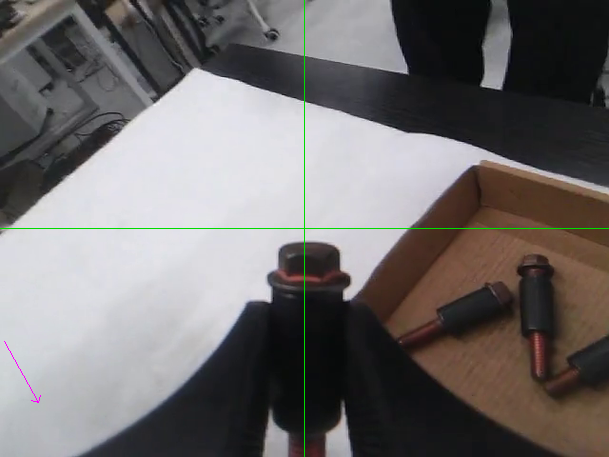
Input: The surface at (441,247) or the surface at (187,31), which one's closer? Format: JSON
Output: {"value": "surface at (441,247)"}
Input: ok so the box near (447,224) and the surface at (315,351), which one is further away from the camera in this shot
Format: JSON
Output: {"value": "box near (447,224)"}
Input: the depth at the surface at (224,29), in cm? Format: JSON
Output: {"value_cm": 270.6}
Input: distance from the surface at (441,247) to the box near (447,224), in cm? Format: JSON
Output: {"value_cm": 1.7}
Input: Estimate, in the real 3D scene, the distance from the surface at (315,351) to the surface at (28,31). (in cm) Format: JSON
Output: {"value_cm": 171.8}
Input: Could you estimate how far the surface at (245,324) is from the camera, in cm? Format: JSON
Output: {"value_cm": 10.1}
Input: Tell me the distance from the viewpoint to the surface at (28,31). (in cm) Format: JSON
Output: {"value_cm": 146.8}
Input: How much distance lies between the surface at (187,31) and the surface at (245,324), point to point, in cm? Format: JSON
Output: {"value_cm": 220.0}
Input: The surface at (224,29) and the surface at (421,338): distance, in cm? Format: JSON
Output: {"value_cm": 271.1}
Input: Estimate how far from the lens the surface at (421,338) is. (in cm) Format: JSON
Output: {"value_cm": 29.4}
